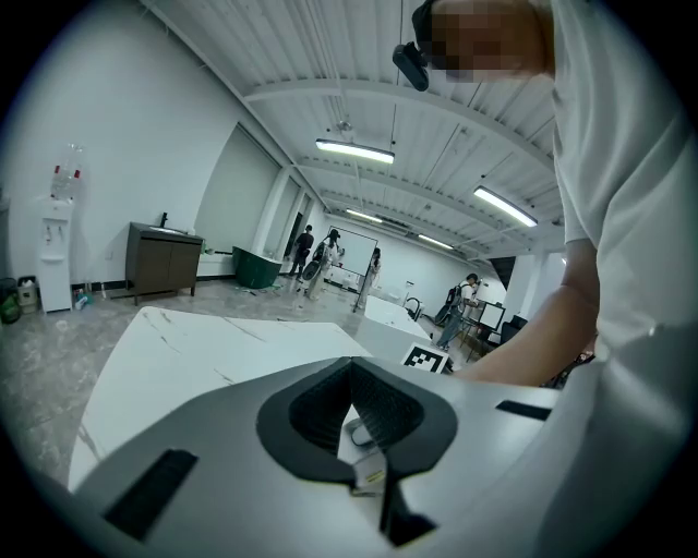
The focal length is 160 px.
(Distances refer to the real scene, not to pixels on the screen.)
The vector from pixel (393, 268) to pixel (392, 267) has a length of 0.05 m.
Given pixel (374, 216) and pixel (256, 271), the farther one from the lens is pixel (374, 216).
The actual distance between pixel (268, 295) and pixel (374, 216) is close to 3.50 m.
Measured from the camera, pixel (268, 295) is 2.98 m away.
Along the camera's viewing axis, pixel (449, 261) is 4.48 m out.
